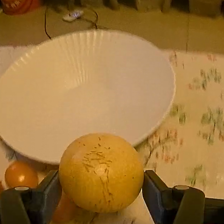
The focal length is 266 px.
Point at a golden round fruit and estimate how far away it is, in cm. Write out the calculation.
Location: (101, 172)
Endpoints: (58, 173), (144, 173)
Size in pixels = 144 - 58 = 86 px
Real size ≈ 4.6 cm
Distance from the camera = focal length * real size / size in pixels = 266 * 4.6 / 86 = 14.2 cm
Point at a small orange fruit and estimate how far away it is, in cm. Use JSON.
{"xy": [21, 175], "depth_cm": 24.6}
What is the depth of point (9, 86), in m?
0.318
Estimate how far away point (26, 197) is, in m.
0.102
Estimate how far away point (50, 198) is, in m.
0.114
